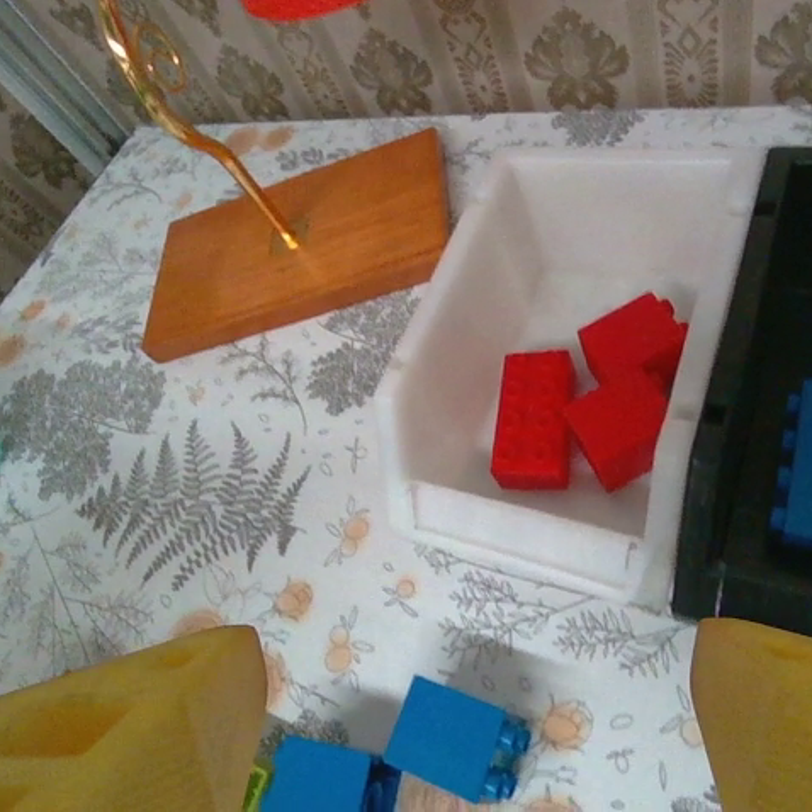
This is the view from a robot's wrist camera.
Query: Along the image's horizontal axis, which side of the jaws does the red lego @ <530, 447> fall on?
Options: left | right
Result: right
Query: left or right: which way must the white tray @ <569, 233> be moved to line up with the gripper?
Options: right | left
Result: left
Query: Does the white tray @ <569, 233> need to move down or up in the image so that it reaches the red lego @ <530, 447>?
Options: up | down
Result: down
